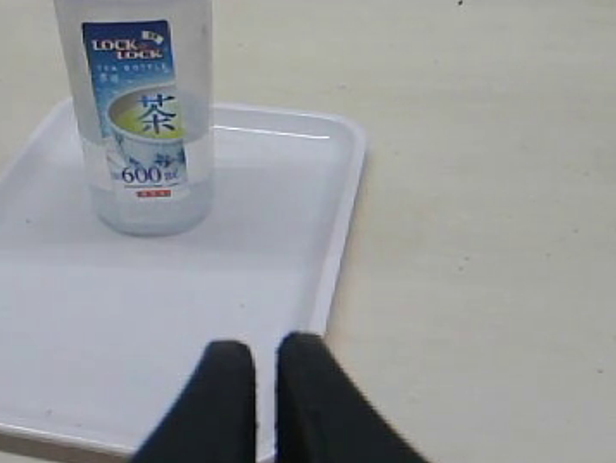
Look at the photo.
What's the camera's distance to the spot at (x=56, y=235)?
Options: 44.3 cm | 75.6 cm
44.3 cm
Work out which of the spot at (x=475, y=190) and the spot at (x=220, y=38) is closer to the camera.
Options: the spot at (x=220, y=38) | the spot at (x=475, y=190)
the spot at (x=475, y=190)
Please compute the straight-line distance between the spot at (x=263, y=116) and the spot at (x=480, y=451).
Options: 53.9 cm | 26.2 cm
26.2 cm
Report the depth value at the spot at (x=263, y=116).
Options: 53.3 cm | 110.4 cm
53.3 cm
